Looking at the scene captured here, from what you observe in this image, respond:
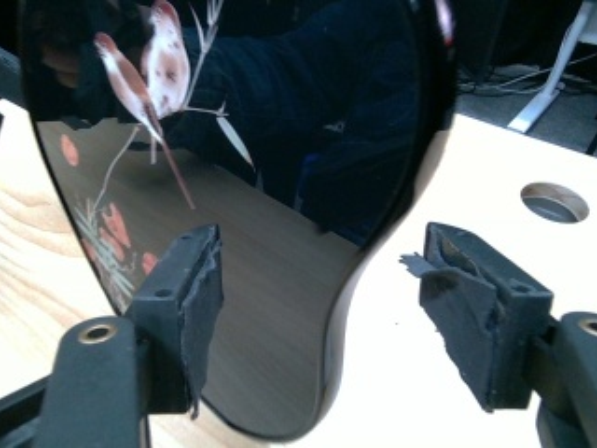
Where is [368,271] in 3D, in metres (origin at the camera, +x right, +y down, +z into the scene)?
(0.048, 0.032, 0.278)

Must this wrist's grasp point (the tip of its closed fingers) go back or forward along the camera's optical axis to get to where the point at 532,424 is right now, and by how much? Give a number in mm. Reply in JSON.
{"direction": "forward", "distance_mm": 94}

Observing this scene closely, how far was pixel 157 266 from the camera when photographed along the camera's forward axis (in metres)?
0.081

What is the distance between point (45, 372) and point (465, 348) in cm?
23.8

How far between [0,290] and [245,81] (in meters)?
0.275

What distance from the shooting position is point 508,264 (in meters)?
0.081

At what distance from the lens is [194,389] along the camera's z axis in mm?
75

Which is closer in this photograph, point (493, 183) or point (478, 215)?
point (478, 215)

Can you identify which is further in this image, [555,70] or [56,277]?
[555,70]

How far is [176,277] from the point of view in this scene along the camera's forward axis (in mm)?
75

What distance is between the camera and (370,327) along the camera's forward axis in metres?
0.247

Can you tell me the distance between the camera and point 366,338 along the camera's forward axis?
9.53 inches

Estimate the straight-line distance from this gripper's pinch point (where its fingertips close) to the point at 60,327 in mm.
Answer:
213

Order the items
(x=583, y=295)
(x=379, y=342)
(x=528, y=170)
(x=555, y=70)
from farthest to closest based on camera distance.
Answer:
(x=555, y=70) → (x=528, y=170) → (x=583, y=295) → (x=379, y=342)

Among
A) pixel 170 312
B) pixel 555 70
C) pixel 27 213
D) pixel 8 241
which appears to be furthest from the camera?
pixel 555 70

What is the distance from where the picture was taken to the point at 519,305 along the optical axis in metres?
0.070

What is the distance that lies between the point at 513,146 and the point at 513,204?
0.279 feet

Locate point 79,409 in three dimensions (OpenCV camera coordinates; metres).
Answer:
(-0.028, 0.024, 0.051)

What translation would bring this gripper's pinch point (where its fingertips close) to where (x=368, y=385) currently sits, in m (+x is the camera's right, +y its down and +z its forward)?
(0.032, 0.080, 0.110)

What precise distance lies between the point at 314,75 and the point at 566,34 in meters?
1.887

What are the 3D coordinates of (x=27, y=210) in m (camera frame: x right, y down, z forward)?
(-0.223, -0.012, 0.325)

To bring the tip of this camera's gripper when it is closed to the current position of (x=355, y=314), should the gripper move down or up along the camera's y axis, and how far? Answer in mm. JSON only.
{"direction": "down", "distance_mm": 48}

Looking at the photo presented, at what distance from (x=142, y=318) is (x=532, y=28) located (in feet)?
6.903

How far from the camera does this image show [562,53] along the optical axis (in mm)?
1571

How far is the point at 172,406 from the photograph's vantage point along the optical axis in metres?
0.072

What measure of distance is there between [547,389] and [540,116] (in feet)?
5.884
